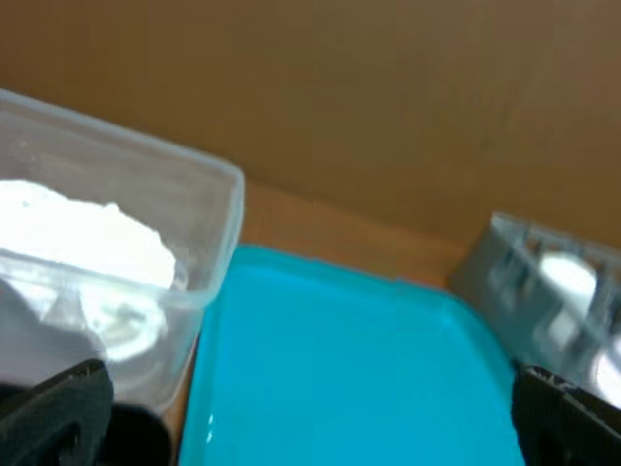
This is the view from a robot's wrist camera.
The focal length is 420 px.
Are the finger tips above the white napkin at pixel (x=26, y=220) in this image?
no
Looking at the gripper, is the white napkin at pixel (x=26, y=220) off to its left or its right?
left
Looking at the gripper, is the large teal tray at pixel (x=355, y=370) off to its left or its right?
right
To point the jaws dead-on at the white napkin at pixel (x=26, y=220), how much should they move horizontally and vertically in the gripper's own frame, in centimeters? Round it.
left 20 centimeters / down 5 centimeters
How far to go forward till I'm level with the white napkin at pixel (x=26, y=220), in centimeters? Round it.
19 centimeters
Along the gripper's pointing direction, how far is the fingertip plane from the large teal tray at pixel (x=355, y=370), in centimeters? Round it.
20 centimeters
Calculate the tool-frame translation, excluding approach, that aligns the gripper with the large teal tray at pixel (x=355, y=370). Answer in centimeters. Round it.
right 3 centimeters / down 19 centimeters
